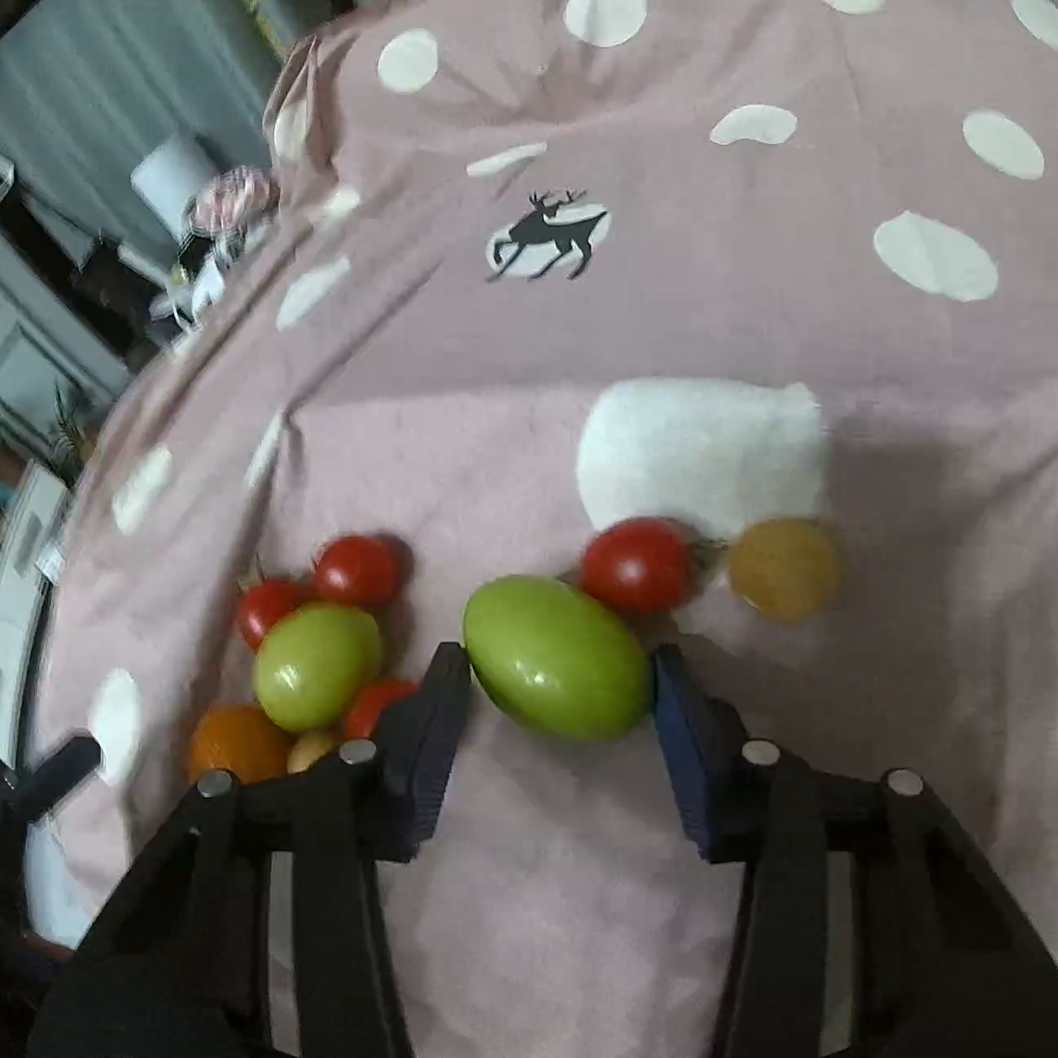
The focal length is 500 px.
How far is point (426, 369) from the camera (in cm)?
19.4
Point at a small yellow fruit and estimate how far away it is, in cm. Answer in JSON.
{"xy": [784, 563], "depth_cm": 10.7}
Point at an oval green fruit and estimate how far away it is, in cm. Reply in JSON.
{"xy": [553, 659], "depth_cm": 10.2}
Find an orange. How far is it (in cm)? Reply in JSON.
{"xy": [237, 740], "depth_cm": 11.5}
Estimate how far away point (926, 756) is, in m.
0.087
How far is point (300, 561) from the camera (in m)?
0.171
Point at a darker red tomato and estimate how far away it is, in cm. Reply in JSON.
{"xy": [635, 567], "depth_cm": 11.8}
